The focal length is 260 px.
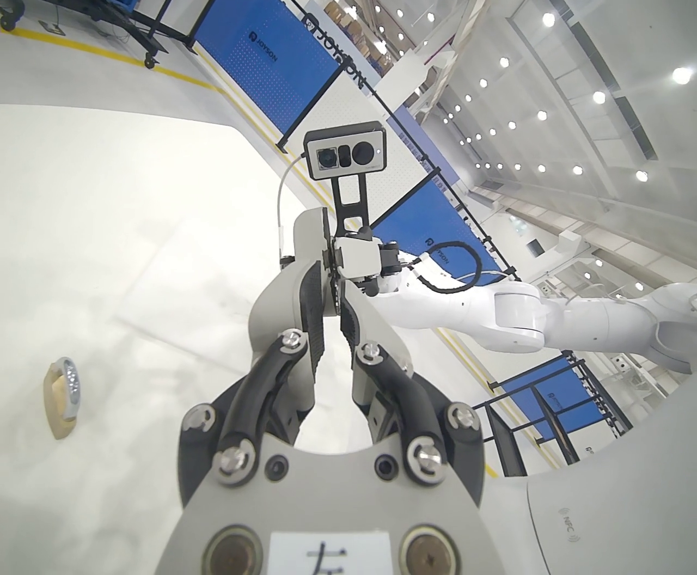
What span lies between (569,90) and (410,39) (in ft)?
11.389

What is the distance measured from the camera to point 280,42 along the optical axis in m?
2.580

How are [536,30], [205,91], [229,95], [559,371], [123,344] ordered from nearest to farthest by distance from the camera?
[123,344], [559,371], [205,91], [229,95], [536,30]

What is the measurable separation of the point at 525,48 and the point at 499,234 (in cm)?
328.2

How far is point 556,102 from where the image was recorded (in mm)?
4159

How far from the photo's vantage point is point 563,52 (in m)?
3.427

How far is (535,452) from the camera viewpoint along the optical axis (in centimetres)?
425.3

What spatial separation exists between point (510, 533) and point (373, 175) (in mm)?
3121

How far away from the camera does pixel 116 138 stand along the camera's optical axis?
34.3 centimetres

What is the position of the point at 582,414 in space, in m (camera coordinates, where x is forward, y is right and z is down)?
(3.667, 3.666, 1.900)

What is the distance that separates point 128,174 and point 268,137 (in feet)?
10.718

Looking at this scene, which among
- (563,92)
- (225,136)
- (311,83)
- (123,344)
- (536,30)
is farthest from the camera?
(563,92)

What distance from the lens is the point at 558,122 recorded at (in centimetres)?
440.7

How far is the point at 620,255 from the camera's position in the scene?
414.2 centimetres

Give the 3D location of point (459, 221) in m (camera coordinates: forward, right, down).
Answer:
(2.965, 1.378, -0.762)

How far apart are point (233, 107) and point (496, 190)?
19.720ft

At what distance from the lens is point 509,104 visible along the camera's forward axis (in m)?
5.068

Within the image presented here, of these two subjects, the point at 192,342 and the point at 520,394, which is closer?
the point at 192,342

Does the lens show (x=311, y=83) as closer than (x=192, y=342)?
No

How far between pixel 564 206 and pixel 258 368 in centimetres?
749.2

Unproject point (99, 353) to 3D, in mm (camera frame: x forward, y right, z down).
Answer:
(210, -204, 56)

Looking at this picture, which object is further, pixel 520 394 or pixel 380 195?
pixel 520 394

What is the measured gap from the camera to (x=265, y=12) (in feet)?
8.154
